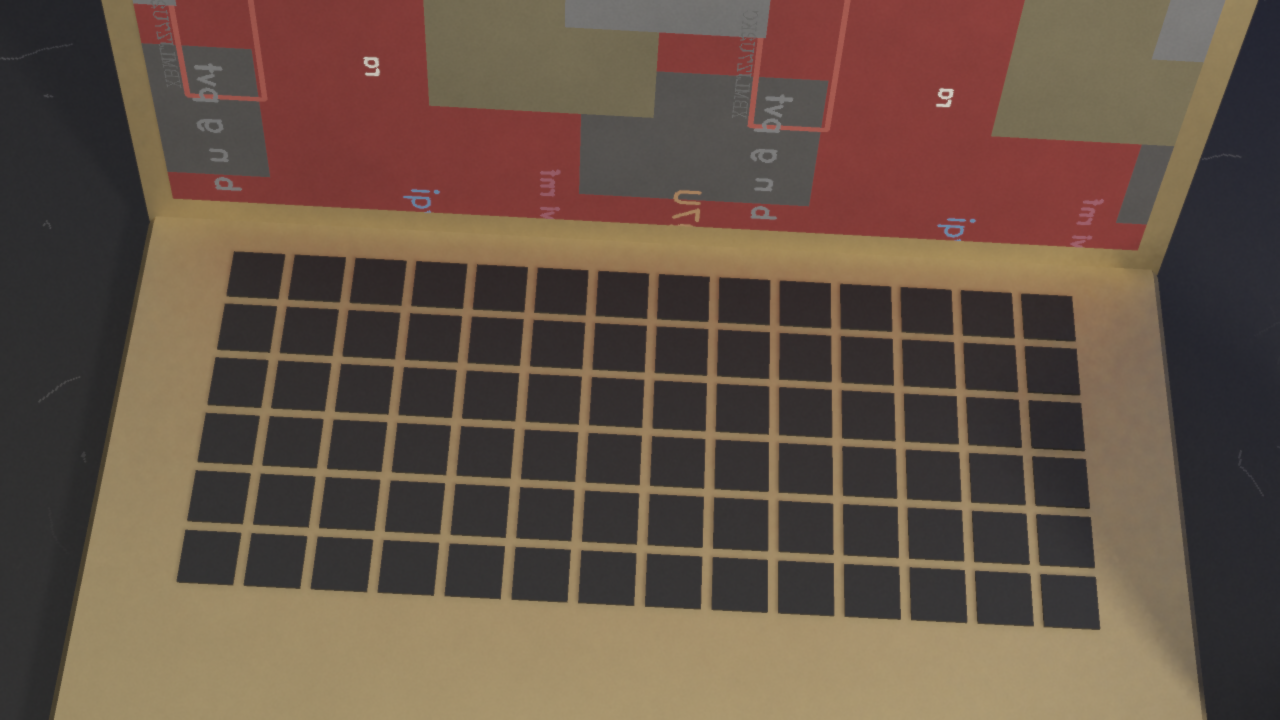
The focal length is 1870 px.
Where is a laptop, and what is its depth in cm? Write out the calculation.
Position in the image: (649, 362)
Edges: (121, 360), (1166, 360)
Size in the image = 1166 - 121 = 1045 px
Actual size ~ 32.0 cm
Distance = focal length * actual size / size in the image = 1870 * 32.0 / 1045 = 57.3 cm
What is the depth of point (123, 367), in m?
0.565
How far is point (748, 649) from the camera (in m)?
0.527
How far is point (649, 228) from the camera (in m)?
0.588
